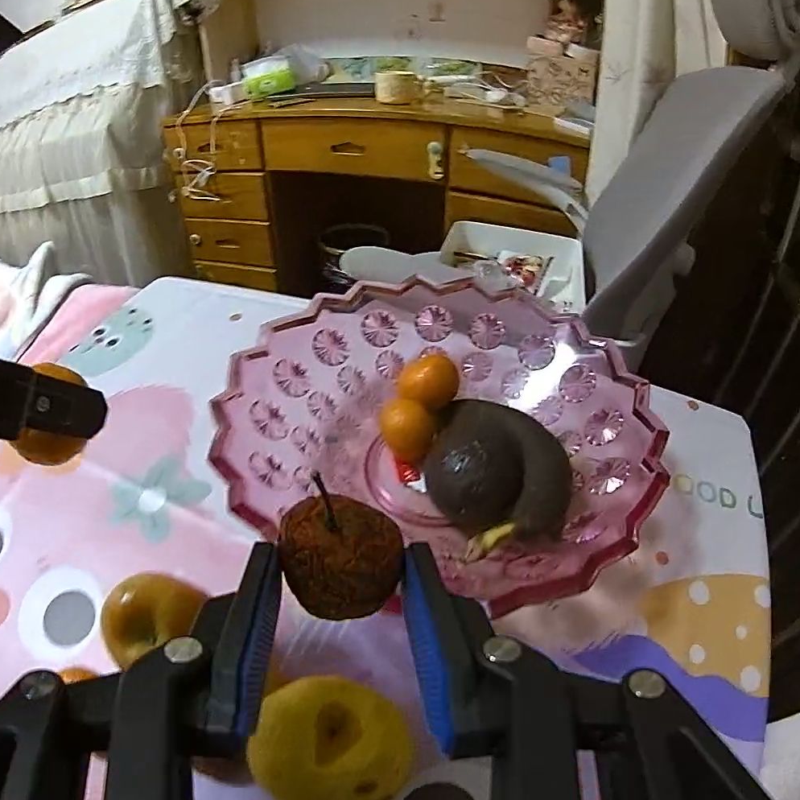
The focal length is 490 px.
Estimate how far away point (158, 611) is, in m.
0.209
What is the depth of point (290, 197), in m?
1.308
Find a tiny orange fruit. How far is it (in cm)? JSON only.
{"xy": [429, 380], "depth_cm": 32.6}
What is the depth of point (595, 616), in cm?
24.4
